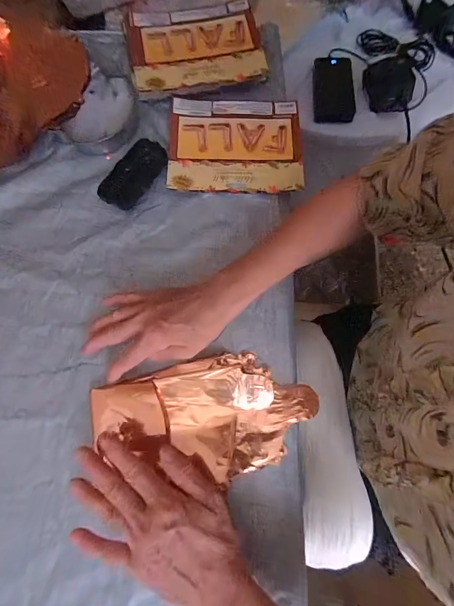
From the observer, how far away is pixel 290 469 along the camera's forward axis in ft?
1.315

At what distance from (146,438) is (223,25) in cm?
60.4

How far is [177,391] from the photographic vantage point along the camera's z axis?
0.340 metres

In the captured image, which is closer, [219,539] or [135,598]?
[219,539]

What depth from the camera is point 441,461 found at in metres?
0.227

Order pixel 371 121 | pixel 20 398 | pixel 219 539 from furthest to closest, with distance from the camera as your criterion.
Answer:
pixel 371 121 > pixel 20 398 > pixel 219 539

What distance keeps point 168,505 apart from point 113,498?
0.181 ft

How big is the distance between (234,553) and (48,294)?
1.152 ft

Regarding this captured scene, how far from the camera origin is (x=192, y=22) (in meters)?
0.458

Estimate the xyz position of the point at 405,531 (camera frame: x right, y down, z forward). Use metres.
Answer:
(0.157, 0.200, 0.271)

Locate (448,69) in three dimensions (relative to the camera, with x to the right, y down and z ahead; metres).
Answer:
(0.456, -0.481, 0.589)

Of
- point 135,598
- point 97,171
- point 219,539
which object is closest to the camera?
point 219,539

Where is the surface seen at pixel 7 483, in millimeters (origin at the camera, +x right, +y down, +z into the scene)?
(-242, 198, 333)

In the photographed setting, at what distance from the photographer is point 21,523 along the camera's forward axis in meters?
0.325

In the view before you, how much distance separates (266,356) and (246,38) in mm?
482

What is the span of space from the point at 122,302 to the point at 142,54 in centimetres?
38.9

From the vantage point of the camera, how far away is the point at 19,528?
1.060 ft

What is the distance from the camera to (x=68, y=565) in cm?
31.4

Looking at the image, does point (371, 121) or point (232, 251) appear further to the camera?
point (371, 121)

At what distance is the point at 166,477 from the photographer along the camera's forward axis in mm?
292

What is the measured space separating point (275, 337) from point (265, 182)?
21.8 centimetres

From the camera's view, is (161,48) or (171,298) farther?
(161,48)

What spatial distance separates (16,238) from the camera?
0.401 meters
